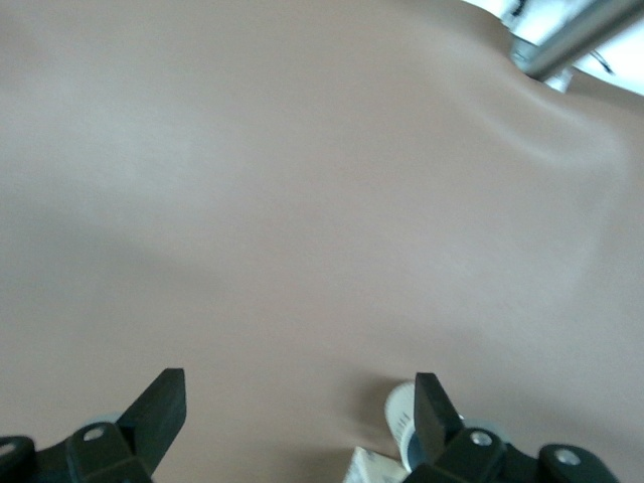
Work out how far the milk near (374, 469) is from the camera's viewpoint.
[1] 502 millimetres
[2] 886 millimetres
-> 1
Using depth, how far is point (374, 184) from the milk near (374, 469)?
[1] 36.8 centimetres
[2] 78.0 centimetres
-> 1
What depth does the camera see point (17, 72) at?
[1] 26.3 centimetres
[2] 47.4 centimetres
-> 2
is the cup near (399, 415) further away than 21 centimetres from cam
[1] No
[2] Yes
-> 2
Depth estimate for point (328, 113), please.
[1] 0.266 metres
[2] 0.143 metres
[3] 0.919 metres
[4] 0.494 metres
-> 4
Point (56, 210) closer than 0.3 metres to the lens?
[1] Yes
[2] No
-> 2
